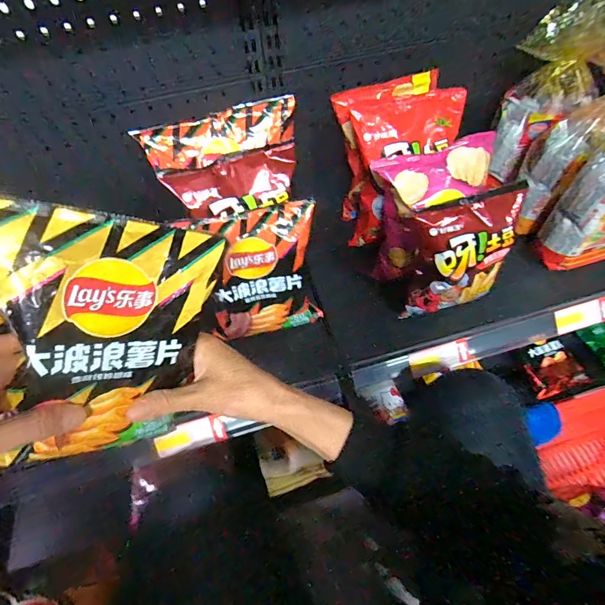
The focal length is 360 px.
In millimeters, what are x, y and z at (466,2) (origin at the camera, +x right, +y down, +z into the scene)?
(220, -402, 487)

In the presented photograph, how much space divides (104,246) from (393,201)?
368 millimetres

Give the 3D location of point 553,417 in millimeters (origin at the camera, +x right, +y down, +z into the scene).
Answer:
(424, 194, 612)

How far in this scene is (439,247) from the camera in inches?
17.49

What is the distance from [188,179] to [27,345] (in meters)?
0.282

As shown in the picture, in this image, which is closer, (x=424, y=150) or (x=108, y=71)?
(x=108, y=71)

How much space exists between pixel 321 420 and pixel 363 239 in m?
0.366

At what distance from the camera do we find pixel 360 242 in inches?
24.38

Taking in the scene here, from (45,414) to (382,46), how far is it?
0.581 metres

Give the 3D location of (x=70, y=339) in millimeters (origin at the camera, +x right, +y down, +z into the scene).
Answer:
(-159, 25, 248)

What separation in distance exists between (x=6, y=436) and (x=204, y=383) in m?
0.135

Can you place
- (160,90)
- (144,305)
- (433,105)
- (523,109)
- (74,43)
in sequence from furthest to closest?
1. (523,109)
2. (433,105)
3. (160,90)
4. (74,43)
5. (144,305)

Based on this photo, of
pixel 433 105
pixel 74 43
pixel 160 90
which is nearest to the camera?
pixel 74 43

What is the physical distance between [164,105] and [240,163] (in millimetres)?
135

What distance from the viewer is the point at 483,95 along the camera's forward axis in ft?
1.912

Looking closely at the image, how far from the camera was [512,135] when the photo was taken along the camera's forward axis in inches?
23.35

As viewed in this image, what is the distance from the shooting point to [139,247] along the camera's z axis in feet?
0.889

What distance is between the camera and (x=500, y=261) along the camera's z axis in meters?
0.470

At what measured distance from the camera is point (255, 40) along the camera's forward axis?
456 mm

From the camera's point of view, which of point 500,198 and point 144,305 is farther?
point 500,198

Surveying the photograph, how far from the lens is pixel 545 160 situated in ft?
1.794

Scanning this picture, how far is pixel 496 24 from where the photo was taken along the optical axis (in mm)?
510

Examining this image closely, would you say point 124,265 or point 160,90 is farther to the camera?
point 160,90
